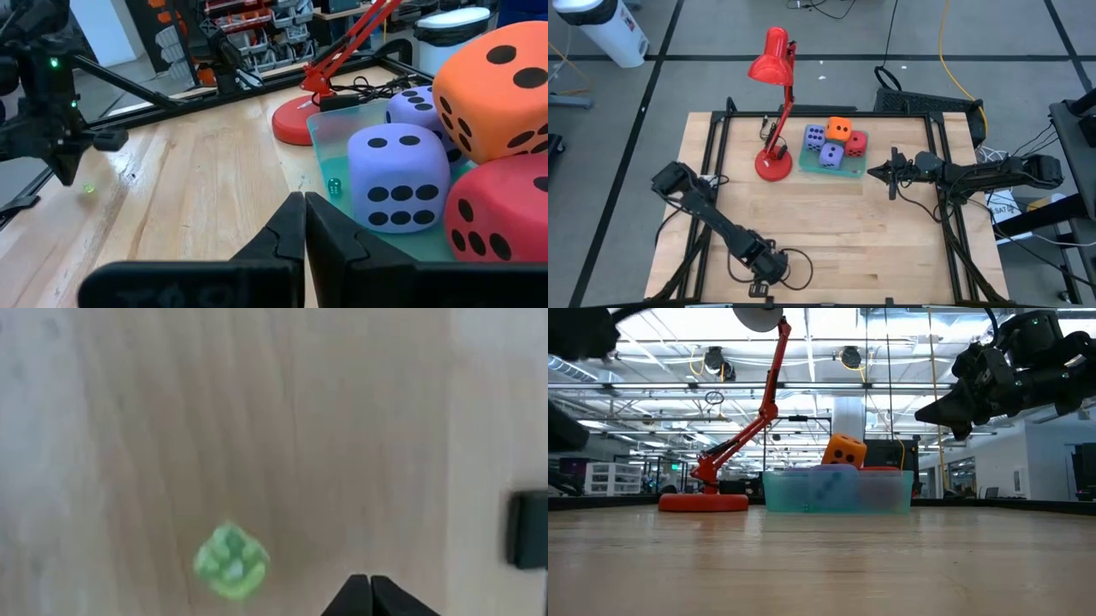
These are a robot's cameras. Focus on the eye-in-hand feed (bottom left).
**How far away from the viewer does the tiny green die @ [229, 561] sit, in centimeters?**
11.2 cm

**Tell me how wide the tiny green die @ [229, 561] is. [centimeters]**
1.9 cm

